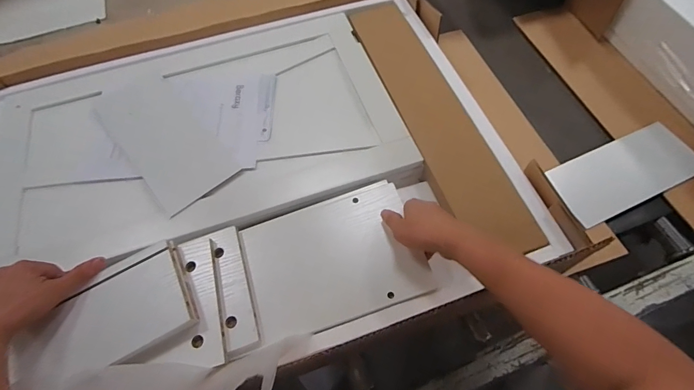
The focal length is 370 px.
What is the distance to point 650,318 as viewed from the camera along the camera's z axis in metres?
1.335

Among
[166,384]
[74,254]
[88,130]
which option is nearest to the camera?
[166,384]

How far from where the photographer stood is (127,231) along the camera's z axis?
53.7 cm

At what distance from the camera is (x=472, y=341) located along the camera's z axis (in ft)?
1.874

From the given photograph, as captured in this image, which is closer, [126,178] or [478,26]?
[126,178]

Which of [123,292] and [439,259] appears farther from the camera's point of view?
[439,259]

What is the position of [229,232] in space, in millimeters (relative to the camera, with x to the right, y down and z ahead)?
(-165, 53, 514)

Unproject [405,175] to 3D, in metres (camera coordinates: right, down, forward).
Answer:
(0.091, -0.031, 0.573)

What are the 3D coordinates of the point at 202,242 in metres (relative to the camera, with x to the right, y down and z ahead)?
(-0.198, 0.066, 0.501)

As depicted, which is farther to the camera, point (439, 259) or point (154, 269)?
point (439, 259)

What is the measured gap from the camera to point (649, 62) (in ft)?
2.555

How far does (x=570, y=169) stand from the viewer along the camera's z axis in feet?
2.611

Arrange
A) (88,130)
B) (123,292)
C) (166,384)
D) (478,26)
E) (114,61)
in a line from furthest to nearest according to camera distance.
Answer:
(478,26)
(114,61)
(88,130)
(123,292)
(166,384)

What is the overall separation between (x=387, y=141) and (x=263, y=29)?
352 millimetres

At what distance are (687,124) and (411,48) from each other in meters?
0.573

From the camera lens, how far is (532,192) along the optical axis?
531mm

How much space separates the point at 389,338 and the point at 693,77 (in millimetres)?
764

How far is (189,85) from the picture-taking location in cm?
66.8

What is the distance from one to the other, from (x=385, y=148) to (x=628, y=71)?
632 millimetres

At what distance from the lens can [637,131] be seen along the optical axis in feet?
2.397

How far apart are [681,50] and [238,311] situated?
3.070 ft

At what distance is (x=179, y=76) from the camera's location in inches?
26.78

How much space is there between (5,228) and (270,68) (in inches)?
19.15
